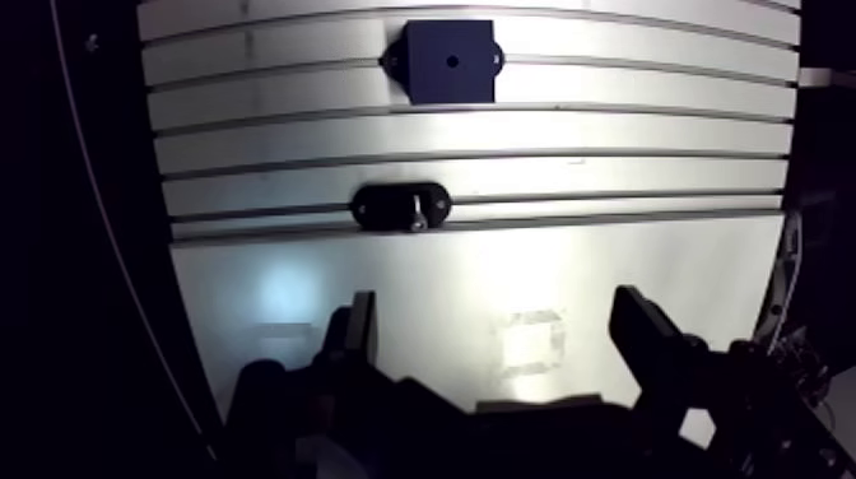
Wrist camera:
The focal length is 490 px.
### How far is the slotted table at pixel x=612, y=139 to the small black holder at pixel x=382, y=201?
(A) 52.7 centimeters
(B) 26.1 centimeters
(B)

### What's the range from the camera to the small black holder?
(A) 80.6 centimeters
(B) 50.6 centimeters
(B)

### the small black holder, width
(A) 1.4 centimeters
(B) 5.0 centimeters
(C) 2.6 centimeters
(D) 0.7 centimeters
(B)

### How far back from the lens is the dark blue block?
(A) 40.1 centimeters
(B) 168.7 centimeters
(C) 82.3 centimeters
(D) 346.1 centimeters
(A)

